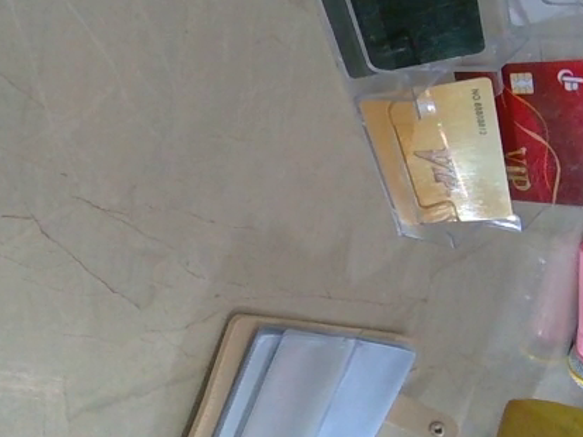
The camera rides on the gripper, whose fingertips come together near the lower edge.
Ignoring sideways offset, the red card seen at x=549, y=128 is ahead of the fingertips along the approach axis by 16.9 cm.
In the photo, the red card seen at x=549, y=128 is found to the right of the gripper.
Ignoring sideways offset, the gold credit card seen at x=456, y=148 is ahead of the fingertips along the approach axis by 17.2 cm.
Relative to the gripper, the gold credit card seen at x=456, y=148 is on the right.
